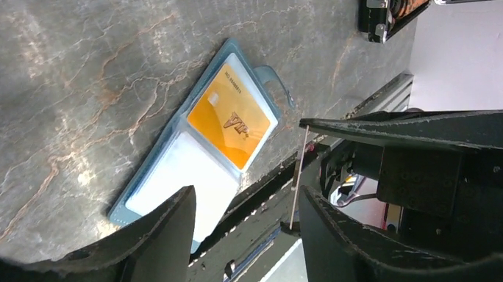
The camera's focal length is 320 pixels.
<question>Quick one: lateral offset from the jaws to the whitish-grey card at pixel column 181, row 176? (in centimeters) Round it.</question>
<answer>5 cm to the left</answer>
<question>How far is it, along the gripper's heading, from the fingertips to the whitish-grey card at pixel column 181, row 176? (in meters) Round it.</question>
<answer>0.05 m</answer>
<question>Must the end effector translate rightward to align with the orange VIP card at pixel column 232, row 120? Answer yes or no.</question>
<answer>No</answer>
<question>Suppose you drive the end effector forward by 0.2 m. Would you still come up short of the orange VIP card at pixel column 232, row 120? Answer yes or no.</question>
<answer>No</answer>
